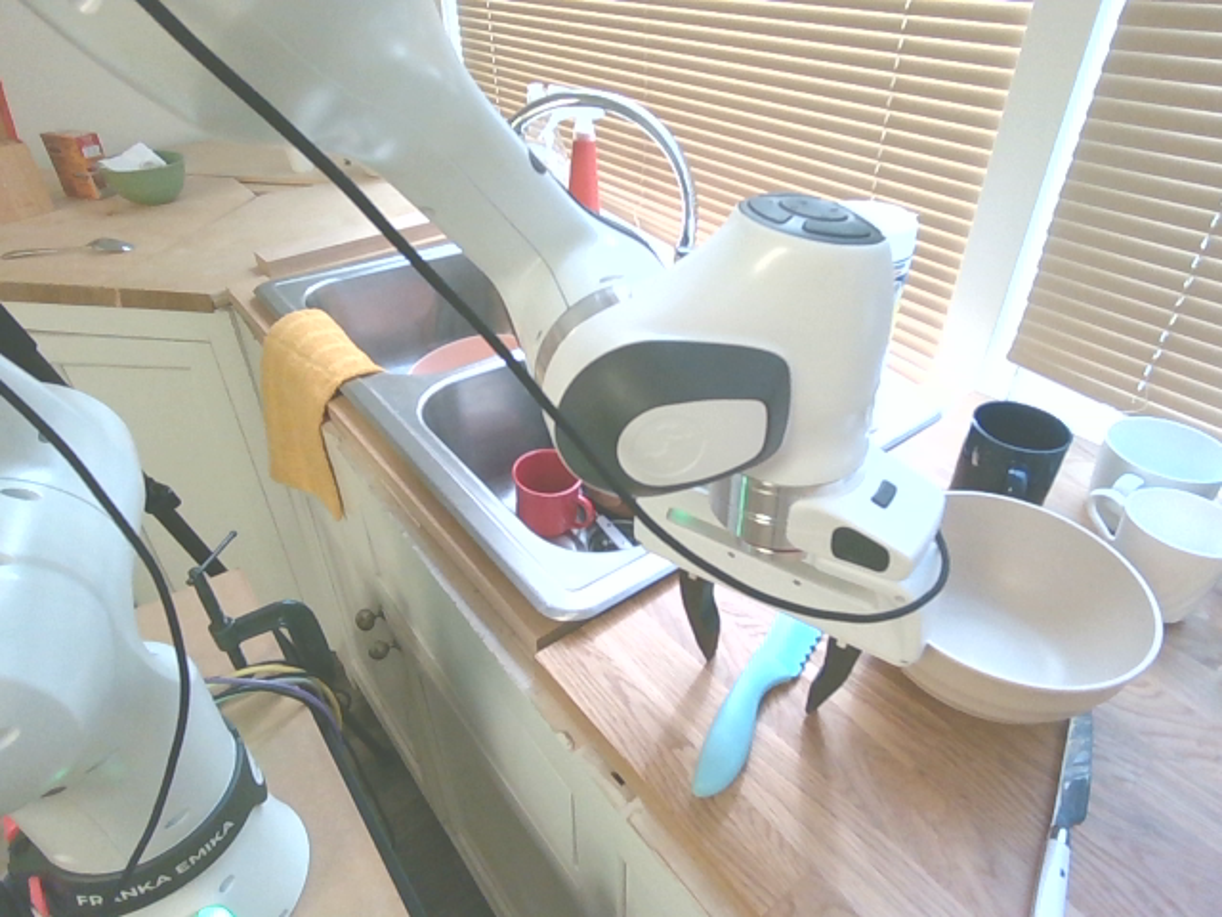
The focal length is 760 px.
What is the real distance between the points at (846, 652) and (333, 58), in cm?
41.2
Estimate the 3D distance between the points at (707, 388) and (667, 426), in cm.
2.4
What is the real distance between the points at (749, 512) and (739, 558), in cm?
7.1
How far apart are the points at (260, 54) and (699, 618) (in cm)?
43.1
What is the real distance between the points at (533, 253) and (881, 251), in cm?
17.5
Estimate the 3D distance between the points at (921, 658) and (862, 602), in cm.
4.4
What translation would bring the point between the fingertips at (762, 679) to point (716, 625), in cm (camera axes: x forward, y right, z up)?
0.1, -3.4, 3.9
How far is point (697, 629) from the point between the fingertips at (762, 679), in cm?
6.1
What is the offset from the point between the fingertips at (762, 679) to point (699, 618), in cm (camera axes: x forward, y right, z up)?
-1.1, -4.8, 4.7
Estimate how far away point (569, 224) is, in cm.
40.2
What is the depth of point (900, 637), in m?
0.426
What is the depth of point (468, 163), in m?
0.360
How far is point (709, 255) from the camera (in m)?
0.338
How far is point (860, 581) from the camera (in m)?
0.427
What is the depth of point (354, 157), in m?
0.328
